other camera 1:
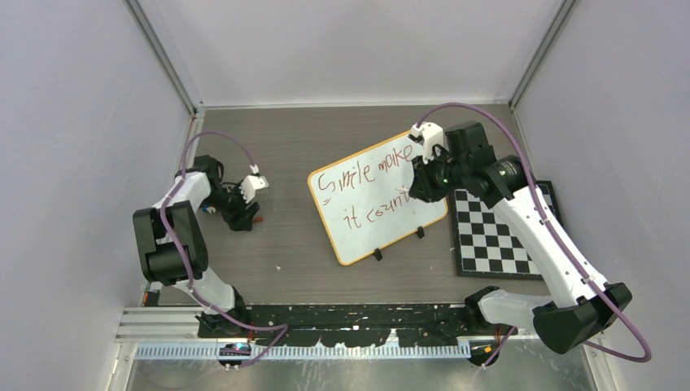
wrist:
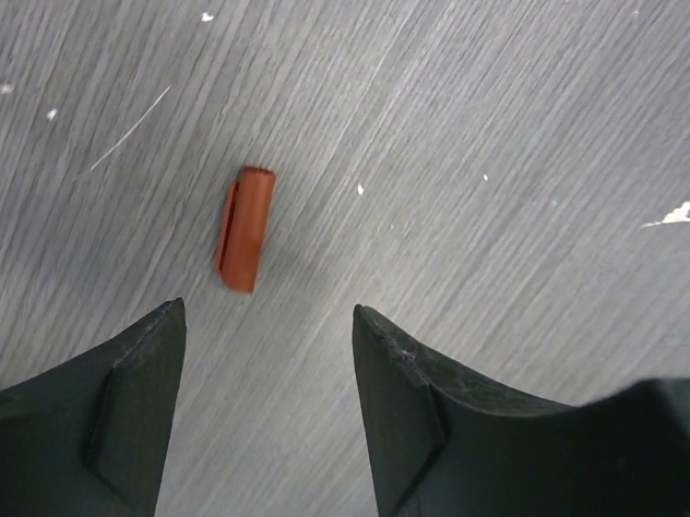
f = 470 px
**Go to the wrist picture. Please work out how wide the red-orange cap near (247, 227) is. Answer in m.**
Best guess: 0.015 m.

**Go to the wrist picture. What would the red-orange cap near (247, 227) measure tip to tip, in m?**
Around 0.043 m long.

